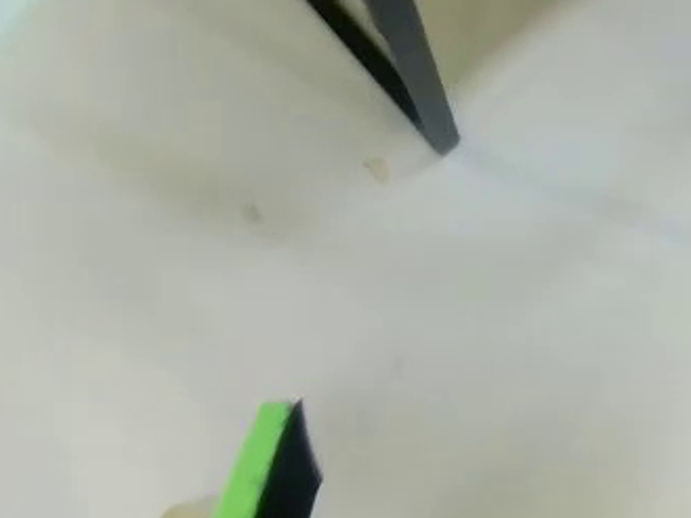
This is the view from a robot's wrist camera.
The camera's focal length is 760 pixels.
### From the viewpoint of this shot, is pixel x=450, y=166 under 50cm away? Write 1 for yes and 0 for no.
1

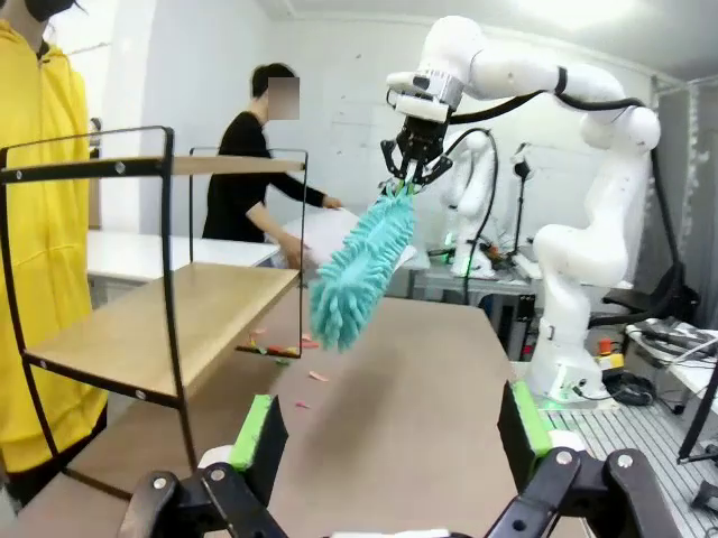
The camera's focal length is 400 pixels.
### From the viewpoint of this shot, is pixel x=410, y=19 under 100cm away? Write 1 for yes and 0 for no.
0

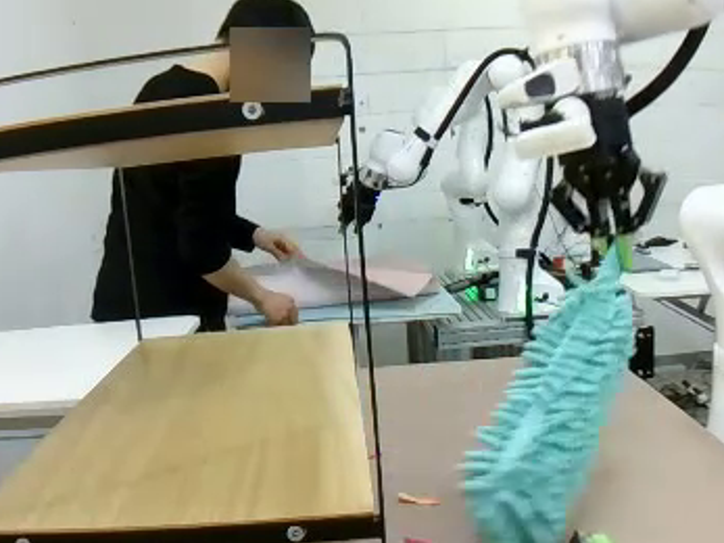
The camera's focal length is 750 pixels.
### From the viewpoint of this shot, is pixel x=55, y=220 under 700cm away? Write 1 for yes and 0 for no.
1

